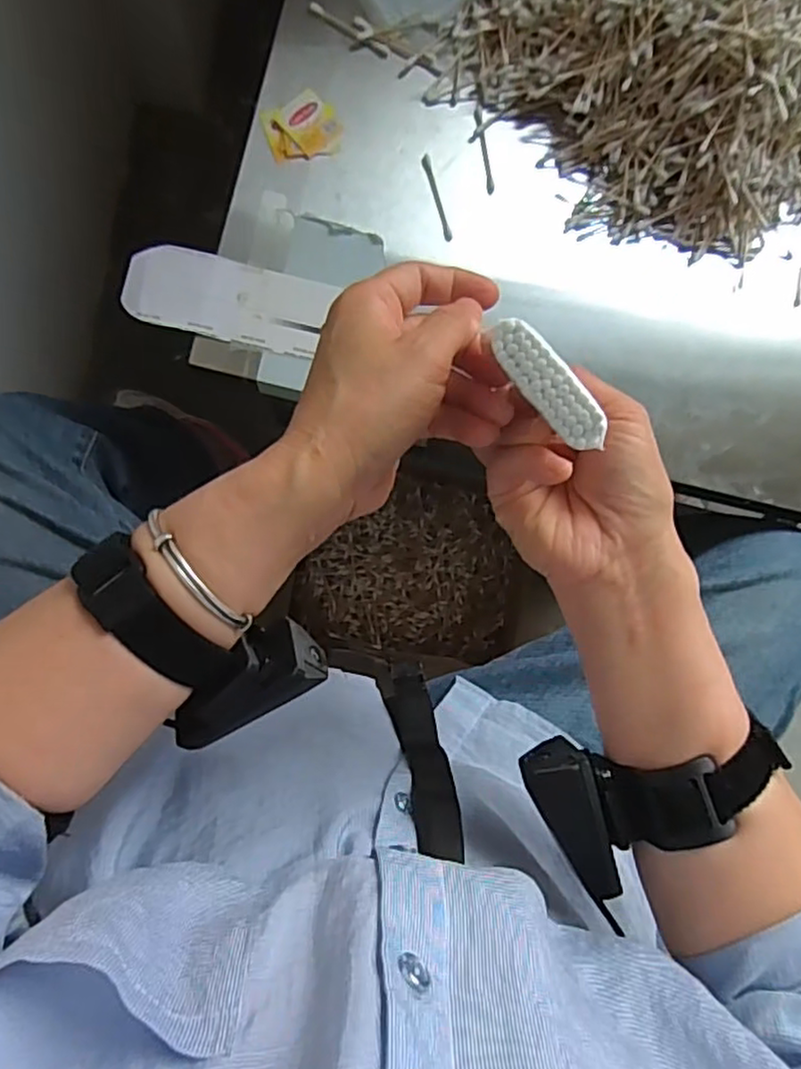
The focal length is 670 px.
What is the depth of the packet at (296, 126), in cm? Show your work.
Edge pixels: (266, 141), (336, 114)
Real span ≈ 5.9 cm
Span in pixels = √((336 − 266)² + (141 − 114)²) = 75 px
Depth = focal length × real span / span in pixels = 670 × 5.9 / 75 = 52.7 cm
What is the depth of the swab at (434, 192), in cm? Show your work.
Edge pixels: (423, 154), (449, 242)
Real span ≈ 7.3 cm
Span in pixels = √((449 − 423)² + (242 − 154)²) = 92 px
Depth = focal length × real span / span in pixels = 670 × 7.3 / 92 = 53.2 cm
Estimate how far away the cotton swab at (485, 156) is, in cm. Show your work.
Edge pixels: (475, 108), (490, 195)
Real span ≈ 7.2 cm
Span in pixels = √((490 − 475)² + (195 − 108)²) = 88 px
Depth = focal length × real span / span in pixels = 670 × 7.2 / 88 = 54.8 cm
